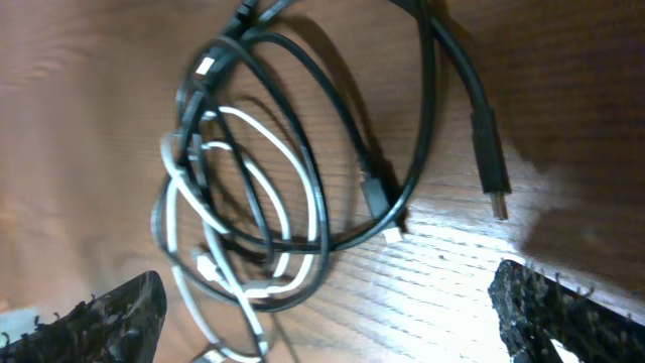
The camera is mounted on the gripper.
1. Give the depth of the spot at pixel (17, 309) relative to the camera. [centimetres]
Looks like 74.1 cm.
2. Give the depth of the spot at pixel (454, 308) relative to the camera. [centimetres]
Looks like 12.3 cm.
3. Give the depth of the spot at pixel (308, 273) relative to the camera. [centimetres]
Looks like 16.8 cm.
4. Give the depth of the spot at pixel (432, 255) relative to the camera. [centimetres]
Looks like 12.5 cm.
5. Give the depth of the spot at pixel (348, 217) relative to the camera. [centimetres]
Looks like 14.7 cm.
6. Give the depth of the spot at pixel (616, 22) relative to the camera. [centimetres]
Looks like 8.4 cm.
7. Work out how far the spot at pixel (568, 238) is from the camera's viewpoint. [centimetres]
9.7 cm, roughly.
